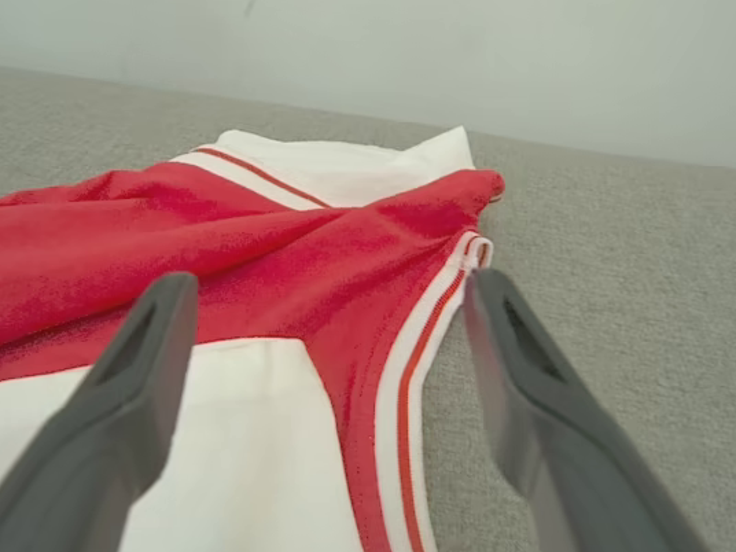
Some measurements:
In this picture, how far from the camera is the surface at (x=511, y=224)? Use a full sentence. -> The camera sees the surface at (x=511, y=224) at a depth of 31.1 cm.
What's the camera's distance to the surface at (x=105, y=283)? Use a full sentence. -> The surface at (x=105, y=283) has a depth from the camera of 22.7 cm.
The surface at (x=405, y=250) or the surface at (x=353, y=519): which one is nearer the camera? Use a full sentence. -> In the comparison between the surface at (x=405, y=250) and the surface at (x=353, y=519), the closer to the camera is the surface at (x=353, y=519).
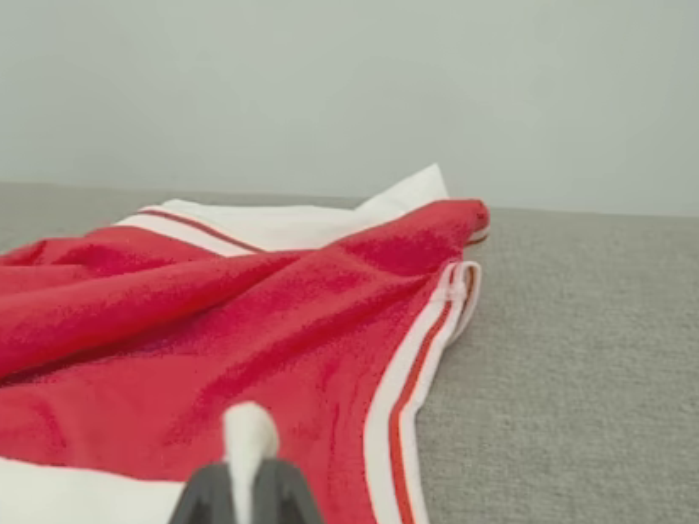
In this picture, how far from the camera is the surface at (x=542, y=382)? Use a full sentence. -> The camera sees the surface at (x=542, y=382) at a depth of 27.1 cm.
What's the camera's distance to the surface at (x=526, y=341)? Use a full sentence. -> The surface at (x=526, y=341) has a depth from the camera of 29.5 cm.
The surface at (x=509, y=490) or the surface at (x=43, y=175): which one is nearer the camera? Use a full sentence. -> In the comparison between the surface at (x=509, y=490) and the surface at (x=43, y=175), the closer to the camera is the surface at (x=509, y=490).
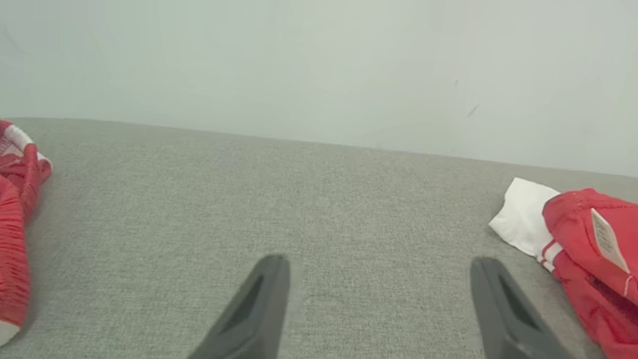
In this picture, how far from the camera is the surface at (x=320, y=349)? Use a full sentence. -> The camera sees the surface at (x=320, y=349) at a depth of 21.0 cm.
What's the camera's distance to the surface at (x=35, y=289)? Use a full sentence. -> The surface at (x=35, y=289) has a depth from the camera of 23.5 cm.
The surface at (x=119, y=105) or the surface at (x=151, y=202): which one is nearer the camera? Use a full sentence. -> In the comparison between the surface at (x=119, y=105) and the surface at (x=151, y=202), the closer to the camera is the surface at (x=151, y=202).
